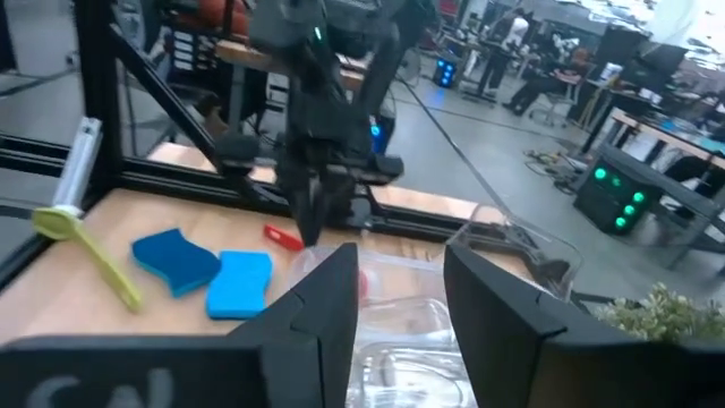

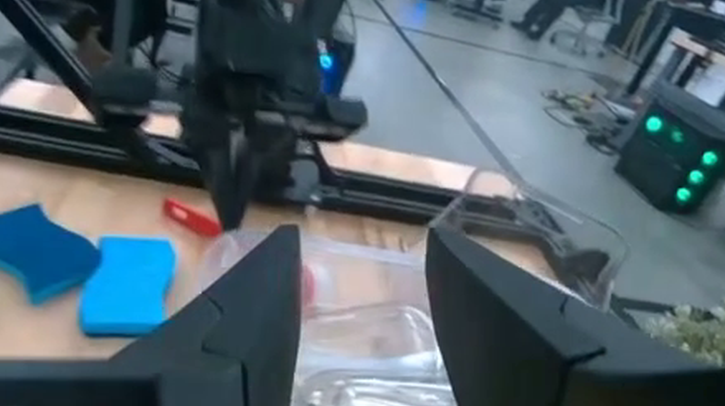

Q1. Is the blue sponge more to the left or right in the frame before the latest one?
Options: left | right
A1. left

